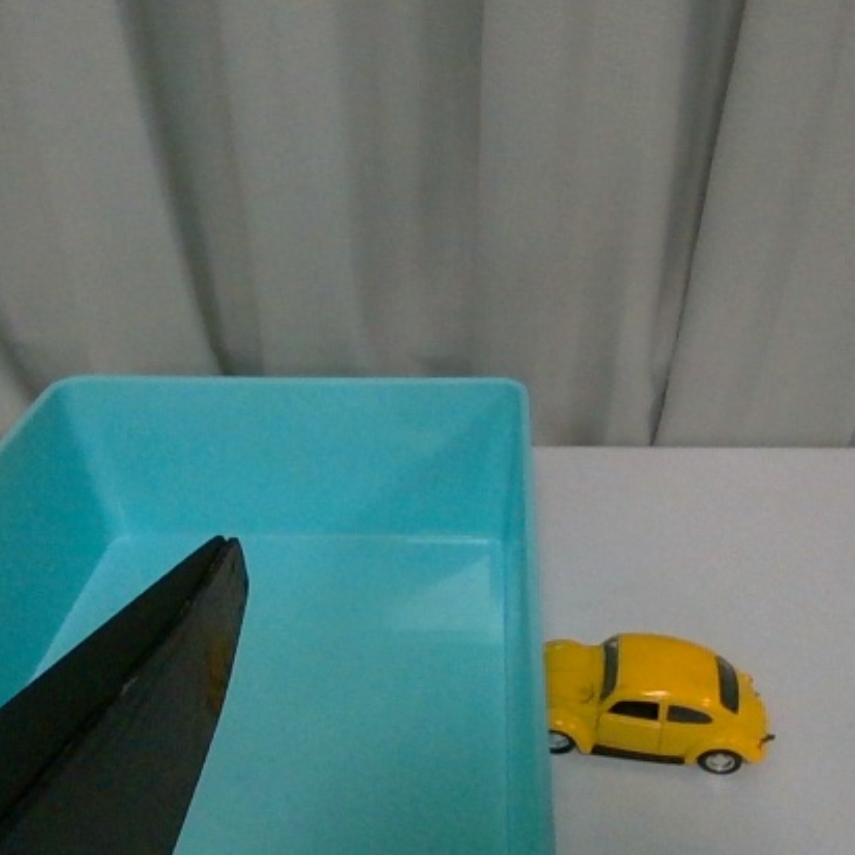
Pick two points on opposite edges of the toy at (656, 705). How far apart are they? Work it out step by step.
Actual size: about 5.1 cm
Edges: (649, 759), (666, 635)
Size in the image = sqrt((666 - 649)^2 + (759 - 635)^2) = 125 px
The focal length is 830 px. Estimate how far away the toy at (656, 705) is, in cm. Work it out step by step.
Depth = focal length * actual size / size in the image = 830 * 5.1 / 125 = 33.9 cm
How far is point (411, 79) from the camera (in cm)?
42.4
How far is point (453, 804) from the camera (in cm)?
33.6
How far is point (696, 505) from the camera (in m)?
0.505
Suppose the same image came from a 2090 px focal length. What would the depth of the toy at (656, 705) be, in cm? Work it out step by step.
Depth = focal length * actual size / size in the image = 2090 * 5.1 / 125 = 85.3 cm
